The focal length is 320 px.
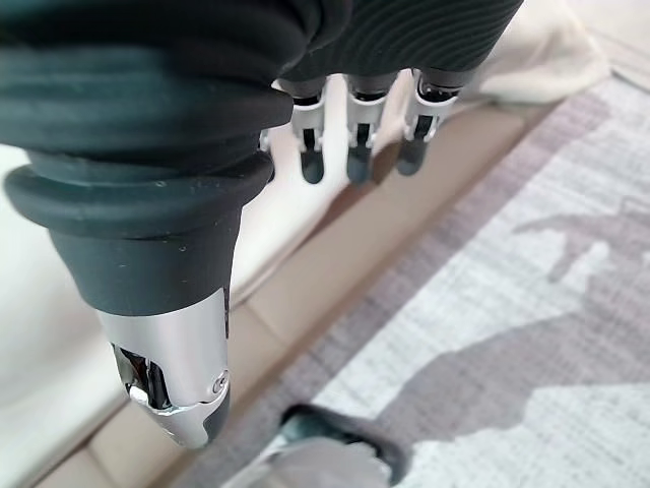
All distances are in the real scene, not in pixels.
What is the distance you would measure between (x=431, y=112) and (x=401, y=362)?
0.49 meters

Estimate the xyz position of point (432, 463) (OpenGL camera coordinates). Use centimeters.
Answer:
(18.6, -31.0, -49.1)

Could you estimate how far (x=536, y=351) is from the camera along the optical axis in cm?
54.4

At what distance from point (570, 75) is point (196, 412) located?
0.60 metres

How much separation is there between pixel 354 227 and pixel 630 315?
0.56 metres

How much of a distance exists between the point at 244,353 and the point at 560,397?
51.7 cm

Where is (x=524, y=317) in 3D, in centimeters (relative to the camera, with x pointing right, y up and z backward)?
(38.0, -10.2, -57.0)

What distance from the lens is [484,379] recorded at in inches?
20.95

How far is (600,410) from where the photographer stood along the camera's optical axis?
500 mm

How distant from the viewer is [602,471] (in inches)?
18.32

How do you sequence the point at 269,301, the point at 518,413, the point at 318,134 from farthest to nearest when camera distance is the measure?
the point at 518,413
the point at 269,301
the point at 318,134

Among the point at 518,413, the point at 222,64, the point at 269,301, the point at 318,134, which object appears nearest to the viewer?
the point at 222,64

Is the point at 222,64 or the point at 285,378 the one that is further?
the point at 285,378

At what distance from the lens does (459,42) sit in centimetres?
8.6

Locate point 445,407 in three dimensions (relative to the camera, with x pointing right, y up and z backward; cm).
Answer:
(21.9, -23.8, -52.0)

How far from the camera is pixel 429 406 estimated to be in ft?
1.72

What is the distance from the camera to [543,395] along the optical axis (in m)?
0.52

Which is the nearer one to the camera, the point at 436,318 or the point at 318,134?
the point at 318,134

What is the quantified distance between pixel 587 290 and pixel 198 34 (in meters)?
0.75

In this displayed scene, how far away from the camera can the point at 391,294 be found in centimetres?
59.9

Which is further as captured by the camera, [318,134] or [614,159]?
[614,159]

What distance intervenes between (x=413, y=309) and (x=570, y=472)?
1.048 feet

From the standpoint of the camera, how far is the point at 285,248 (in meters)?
0.34
